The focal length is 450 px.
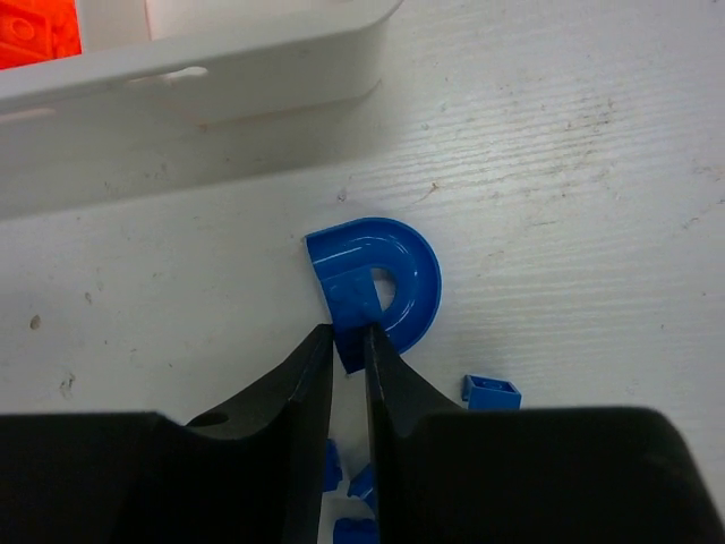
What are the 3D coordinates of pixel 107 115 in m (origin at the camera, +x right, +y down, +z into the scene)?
(-0.075, -0.047, 0.129)

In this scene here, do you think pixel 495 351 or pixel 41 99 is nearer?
pixel 41 99

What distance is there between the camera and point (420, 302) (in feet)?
0.503

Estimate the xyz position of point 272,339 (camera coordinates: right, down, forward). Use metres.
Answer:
(-0.034, 0.023, 0.163)

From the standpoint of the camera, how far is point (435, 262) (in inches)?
6.03

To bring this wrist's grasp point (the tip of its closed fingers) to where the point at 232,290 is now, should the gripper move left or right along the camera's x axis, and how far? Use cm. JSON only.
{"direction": "left", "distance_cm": 4.3}

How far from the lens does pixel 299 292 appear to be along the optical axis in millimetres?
162

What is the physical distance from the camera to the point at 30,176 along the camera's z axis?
171 mm

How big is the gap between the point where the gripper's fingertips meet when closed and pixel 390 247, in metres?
0.032

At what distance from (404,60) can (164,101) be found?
0.082 metres

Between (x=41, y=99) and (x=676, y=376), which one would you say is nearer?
(x=41, y=99)

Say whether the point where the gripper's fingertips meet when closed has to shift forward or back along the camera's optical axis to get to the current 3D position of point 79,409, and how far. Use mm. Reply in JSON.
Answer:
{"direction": "forward", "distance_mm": 22}

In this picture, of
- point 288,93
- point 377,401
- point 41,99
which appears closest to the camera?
point 377,401

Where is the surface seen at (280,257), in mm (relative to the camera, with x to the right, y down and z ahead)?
(-30, -6, 162)

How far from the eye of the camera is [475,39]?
6.07 inches

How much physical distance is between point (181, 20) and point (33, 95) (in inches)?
2.98

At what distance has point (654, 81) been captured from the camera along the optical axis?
0.149 meters

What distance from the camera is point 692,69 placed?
14.8cm

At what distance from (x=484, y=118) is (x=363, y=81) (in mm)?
45

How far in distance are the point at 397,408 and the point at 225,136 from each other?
126 mm

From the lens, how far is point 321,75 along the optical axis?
127 mm

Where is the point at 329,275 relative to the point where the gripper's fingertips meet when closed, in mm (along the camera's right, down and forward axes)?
(-7, -19, 7)

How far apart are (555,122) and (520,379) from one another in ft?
0.292

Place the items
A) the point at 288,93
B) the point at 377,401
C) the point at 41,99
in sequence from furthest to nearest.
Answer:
the point at 288,93 → the point at 41,99 → the point at 377,401

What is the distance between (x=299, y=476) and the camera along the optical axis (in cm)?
7.5

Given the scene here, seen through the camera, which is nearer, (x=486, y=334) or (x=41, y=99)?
(x=41, y=99)
